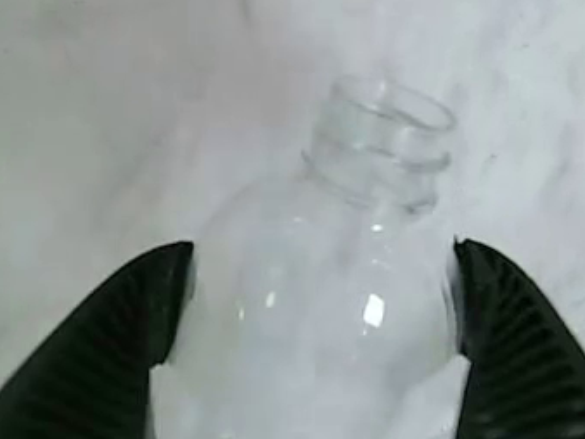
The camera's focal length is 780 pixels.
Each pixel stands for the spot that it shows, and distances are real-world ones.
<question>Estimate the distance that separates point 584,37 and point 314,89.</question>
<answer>Around 0.064 m, point to point.</answer>
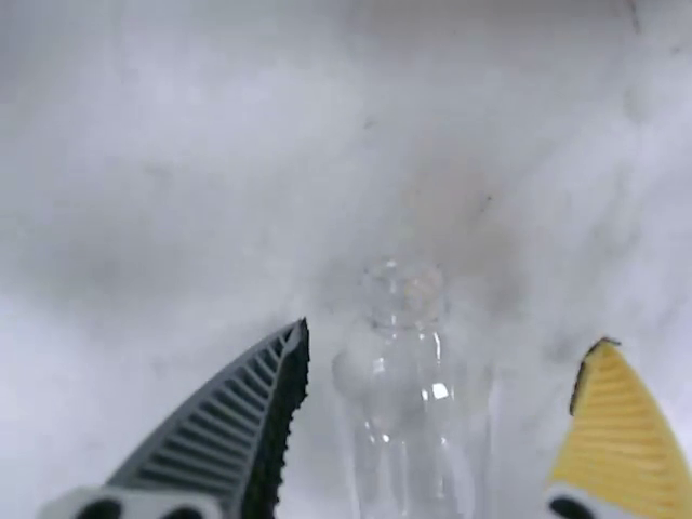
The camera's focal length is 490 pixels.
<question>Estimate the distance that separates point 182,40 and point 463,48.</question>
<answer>Around 0.065 m, point to point.</answer>
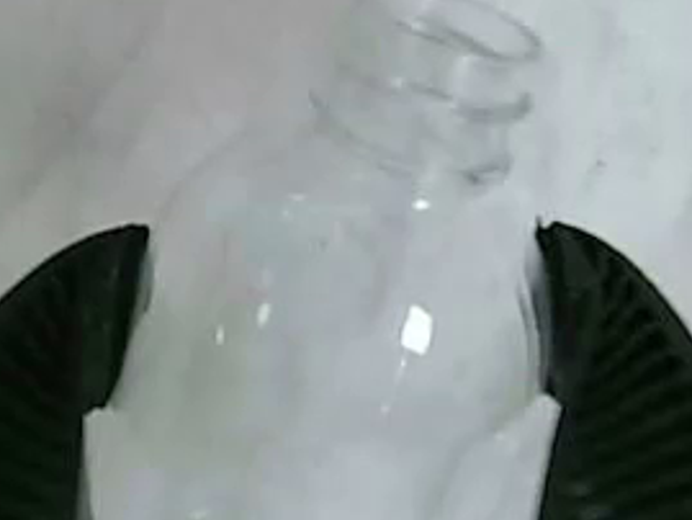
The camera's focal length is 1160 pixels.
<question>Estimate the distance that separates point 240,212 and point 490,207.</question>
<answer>Around 0.035 m, point to point.</answer>
